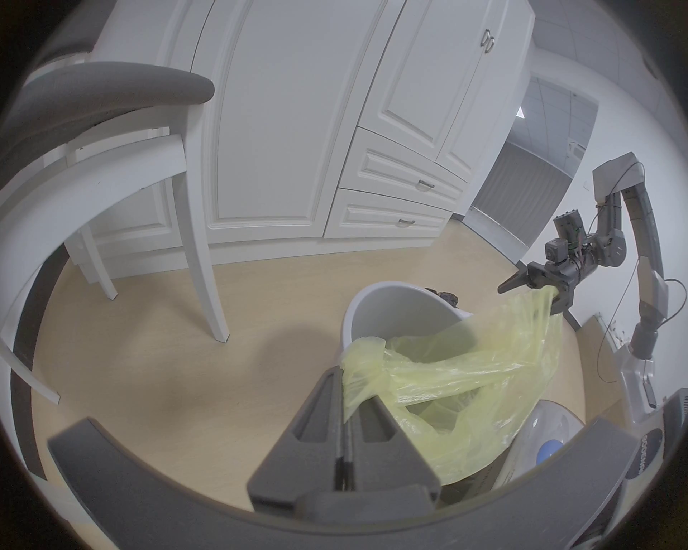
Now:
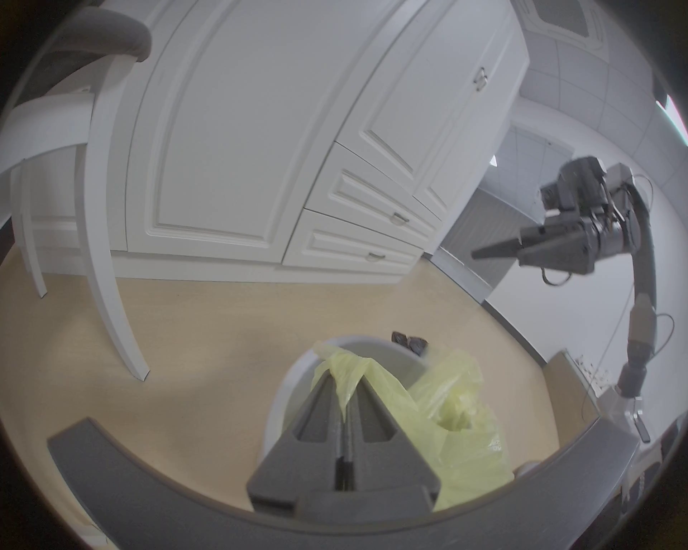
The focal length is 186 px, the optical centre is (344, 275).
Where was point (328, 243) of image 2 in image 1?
[362, 215]
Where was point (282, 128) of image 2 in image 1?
[310, 123]
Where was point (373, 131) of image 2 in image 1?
[390, 110]
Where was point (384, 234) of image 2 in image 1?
[411, 200]
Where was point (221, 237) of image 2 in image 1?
[272, 222]
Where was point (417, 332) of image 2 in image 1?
[448, 289]
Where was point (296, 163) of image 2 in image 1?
[327, 150]
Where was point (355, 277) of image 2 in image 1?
[388, 243]
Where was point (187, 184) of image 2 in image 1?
[239, 183]
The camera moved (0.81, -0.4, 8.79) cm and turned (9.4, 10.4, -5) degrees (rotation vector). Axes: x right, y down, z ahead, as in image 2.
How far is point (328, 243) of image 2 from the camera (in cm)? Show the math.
In image 1: (362, 215)
Lens distortion: small
With the camera's turn undone = (362, 215) rotated by (-9.4, -10.4, 5) degrees = (332, 248)
Disparity in y = 248 - 243 = 5 px, too small to triangulate
Depth ≈ 58.7 cm
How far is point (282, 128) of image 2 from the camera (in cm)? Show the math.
In image 1: (310, 123)
Lens distortion: too large to triangulate
Depth ≈ 30.5 cm
